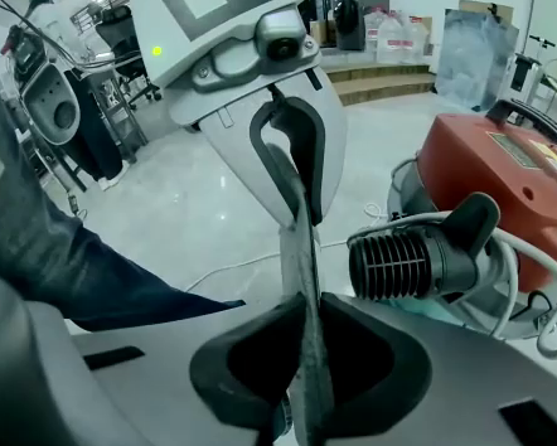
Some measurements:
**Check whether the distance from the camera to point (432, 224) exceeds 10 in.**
nope

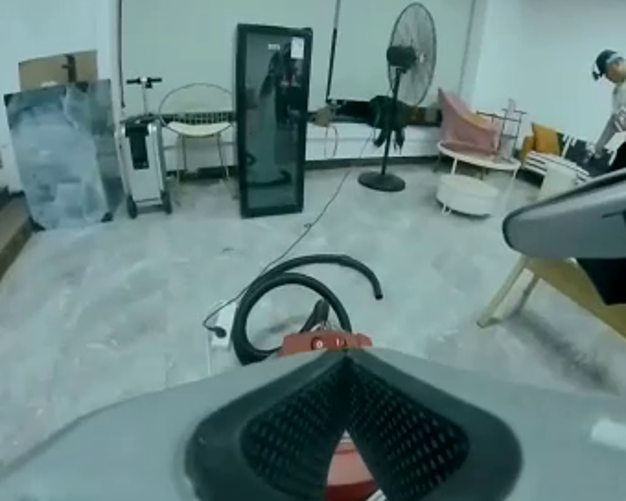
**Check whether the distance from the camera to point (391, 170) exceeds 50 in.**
yep

